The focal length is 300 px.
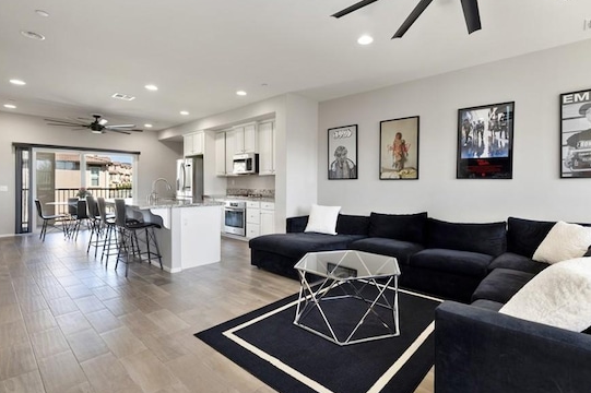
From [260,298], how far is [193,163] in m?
5.71

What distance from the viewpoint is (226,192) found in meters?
7.82

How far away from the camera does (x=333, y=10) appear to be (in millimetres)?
2629

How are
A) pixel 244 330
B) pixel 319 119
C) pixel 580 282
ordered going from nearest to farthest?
pixel 580 282 → pixel 244 330 → pixel 319 119

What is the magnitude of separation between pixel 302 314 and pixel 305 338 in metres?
0.43

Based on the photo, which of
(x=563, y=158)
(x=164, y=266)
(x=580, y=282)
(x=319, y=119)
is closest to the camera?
(x=580, y=282)

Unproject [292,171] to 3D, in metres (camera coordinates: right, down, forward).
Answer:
(-0.04, -0.45, 5.32)

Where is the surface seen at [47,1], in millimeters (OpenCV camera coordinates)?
(-2129, -1688, 2659)

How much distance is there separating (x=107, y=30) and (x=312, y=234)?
3529 mm

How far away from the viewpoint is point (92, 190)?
850 cm

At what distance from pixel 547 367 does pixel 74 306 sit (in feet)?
12.4

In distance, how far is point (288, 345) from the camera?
2.35m

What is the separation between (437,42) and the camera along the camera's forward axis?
314cm

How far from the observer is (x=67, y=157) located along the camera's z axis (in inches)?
315

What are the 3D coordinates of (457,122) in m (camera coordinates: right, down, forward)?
(2.27, -1.04, 3.97)

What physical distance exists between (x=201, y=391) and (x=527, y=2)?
3875mm

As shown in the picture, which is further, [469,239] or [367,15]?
[469,239]

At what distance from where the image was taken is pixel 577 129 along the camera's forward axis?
3.06 m

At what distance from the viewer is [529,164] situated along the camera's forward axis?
3.40 m

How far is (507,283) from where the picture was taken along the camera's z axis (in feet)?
7.58

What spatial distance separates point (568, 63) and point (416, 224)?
8.26 feet

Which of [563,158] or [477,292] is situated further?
[563,158]

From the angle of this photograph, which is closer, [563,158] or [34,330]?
[34,330]
